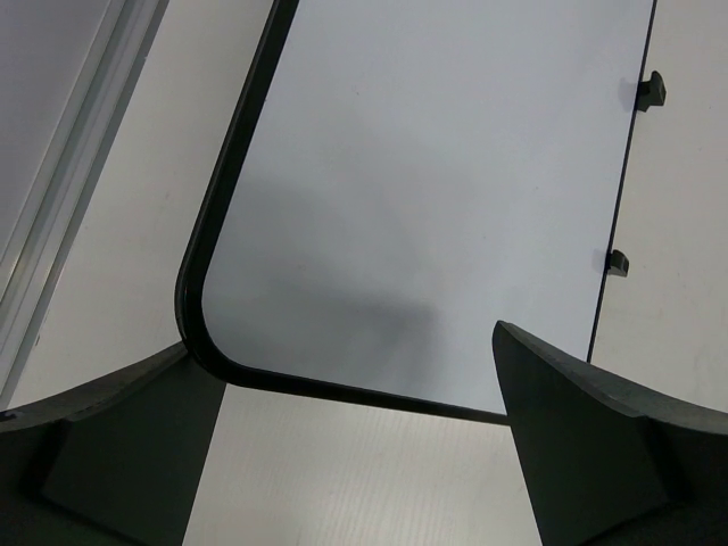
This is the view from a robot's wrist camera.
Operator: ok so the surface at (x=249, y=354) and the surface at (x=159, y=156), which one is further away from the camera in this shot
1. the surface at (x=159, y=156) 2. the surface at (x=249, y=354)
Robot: 1
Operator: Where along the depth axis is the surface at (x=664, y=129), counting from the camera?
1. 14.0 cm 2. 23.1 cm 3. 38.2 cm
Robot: 3
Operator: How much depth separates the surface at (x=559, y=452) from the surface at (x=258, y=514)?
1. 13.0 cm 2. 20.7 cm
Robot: 2
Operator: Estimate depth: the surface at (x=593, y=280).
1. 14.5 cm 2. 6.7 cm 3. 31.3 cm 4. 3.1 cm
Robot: 3
